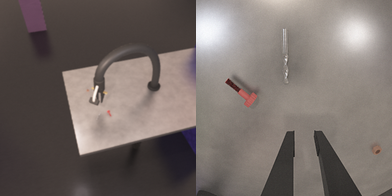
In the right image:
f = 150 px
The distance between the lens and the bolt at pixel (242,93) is 17.5 centimetres.
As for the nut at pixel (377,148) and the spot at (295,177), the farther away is the spot at (295,177).
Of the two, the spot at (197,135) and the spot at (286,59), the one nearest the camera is the spot at (286,59).
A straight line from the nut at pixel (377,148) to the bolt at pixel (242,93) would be 24.1 centimetres long.
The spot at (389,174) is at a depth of 29.6 centimetres.
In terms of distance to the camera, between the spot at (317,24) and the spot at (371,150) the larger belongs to the spot at (371,150).
